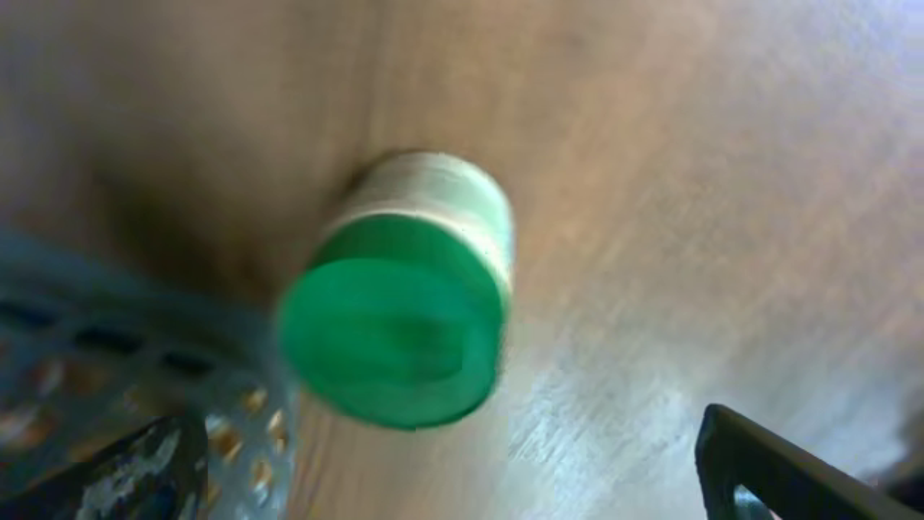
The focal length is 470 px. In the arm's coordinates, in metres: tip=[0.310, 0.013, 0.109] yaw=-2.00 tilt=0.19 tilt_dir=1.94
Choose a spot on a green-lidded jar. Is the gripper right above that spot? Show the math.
Green-lidded jar: at (396, 304)
Spot straight below the gripper: (475, 318)
Gap right in the image ~ -0.021 m
Gap up in the image ~ 0.003 m
Image right, in the arm's axes = (cos(yaw), sin(yaw)) = (cos(-2.00), sin(-2.00)) = (-0.416, -0.909)
Image up, in the arm's axes = (-sin(yaw), cos(yaw)) = (0.909, -0.416)
Move = gap right * image right + gap up * image up = -0.021 * (-0.416, -0.909) + 0.003 * (0.909, -0.416) = (0.011, 0.018) m
Goal = tip + move = (0.310, 0.013) + (0.011, 0.018) = (0.321, 0.031) m
Length of the move = sqrt(0.011**2 + 0.018**2) = 0.021 m
Lined up (within 0.02 m)? 0.021 >= 0.02, so no
